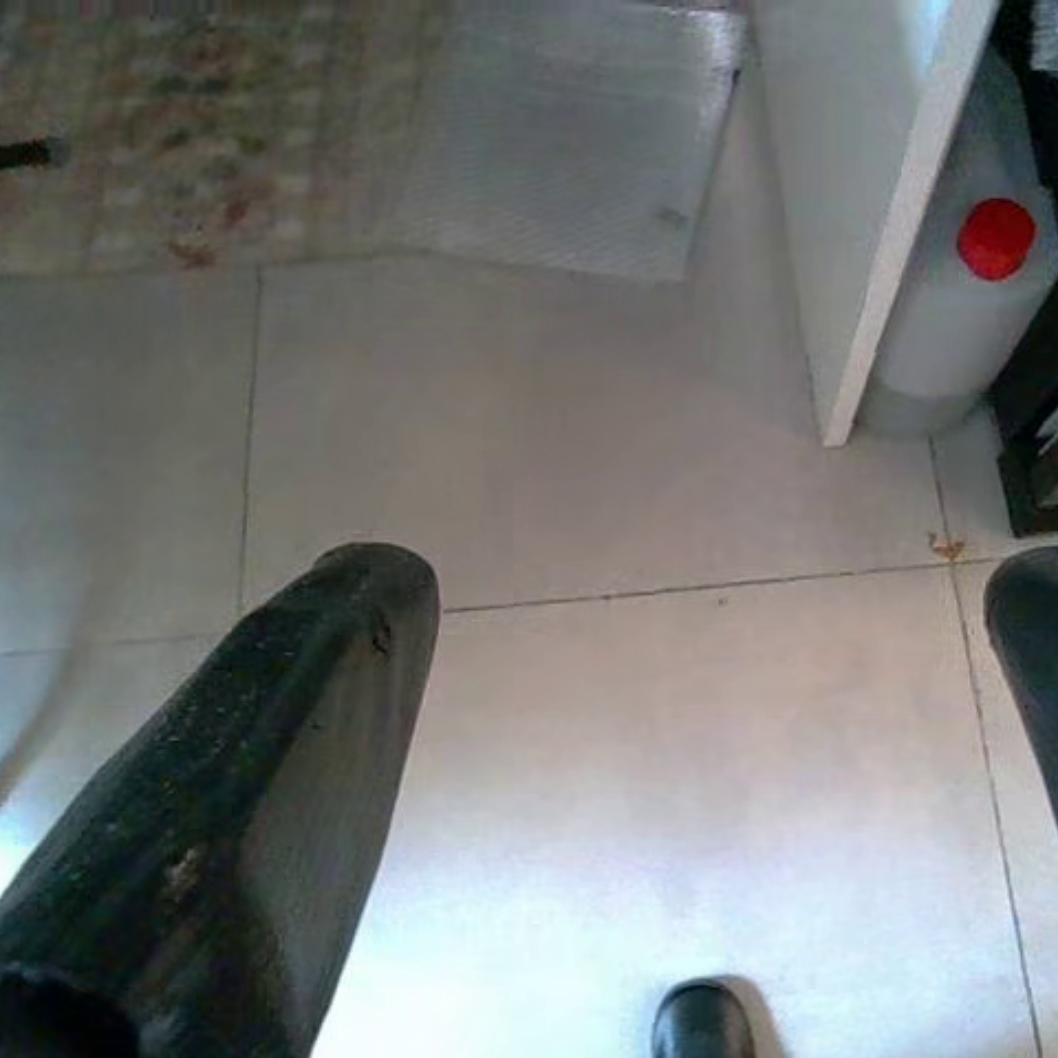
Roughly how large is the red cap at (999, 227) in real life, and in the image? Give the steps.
Actual span ≈ 4.3 cm
Opposite edges: (980, 277), (1010, 201)
Span in pixels = √((1010 − 980)² + (277 − 201)²) = 82 px
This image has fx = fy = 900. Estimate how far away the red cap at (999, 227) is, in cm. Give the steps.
Distance = focal length × actual span ÷ span in pixels = 900 × 4.3 ÷ 82 = 47.2 cm
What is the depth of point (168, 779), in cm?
6.0
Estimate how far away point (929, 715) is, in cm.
65.7
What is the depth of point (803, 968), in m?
0.62
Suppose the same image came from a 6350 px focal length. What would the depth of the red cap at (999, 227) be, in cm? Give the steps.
Distance = focal length × actual span ÷ span in pixels = 6350 × 4.3 ÷ 82 = 333.0 cm
